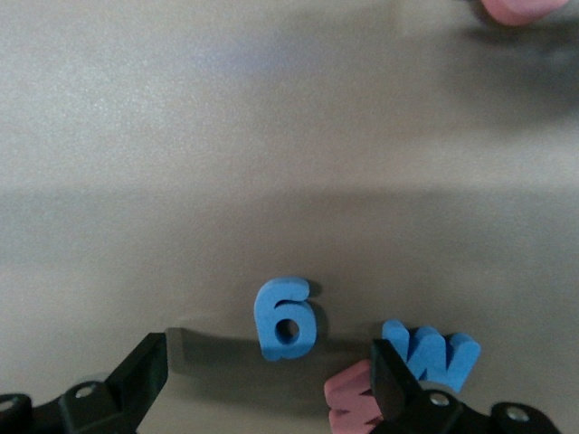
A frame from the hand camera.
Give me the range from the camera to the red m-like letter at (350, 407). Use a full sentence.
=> The red m-like letter at (350, 407) sits 14.5 cm from the camera.
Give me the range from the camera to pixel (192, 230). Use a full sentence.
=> Pixel (192, 230) sits 13.9 cm from the camera.
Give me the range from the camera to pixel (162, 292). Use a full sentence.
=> Pixel (162, 292) sits 14.4 cm from the camera.
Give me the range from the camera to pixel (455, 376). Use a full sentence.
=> Pixel (455, 376) sits 13.9 cm from the camera.
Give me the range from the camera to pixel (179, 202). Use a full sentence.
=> Pixel (179, 202) sits 13.8 cm from the camera.
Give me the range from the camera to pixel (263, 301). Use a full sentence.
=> Pixel (263, 301) sits 13.8 cm from the camera.
